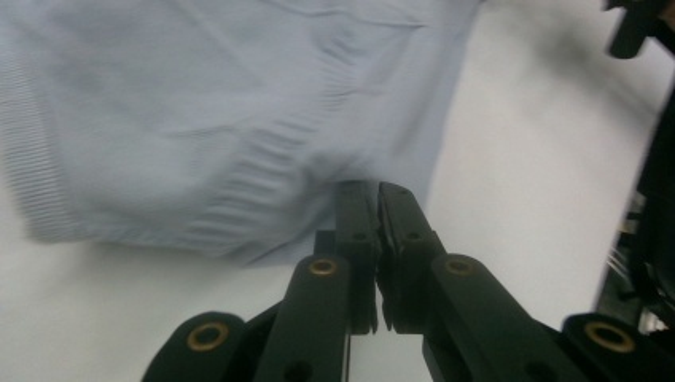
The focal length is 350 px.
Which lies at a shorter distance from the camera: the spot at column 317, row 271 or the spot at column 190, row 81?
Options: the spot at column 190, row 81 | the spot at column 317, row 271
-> the spot at column 317, row 271
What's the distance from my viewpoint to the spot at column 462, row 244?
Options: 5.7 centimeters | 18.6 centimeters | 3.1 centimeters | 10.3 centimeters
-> 18.6 centimeters
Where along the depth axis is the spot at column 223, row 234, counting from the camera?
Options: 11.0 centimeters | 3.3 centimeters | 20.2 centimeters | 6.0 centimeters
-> 11.0 centimeters
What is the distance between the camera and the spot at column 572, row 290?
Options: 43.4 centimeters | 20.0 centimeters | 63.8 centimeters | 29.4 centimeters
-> 20.0 centimeters
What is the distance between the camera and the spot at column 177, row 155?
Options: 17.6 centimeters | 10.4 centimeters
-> 10.4 centimeters
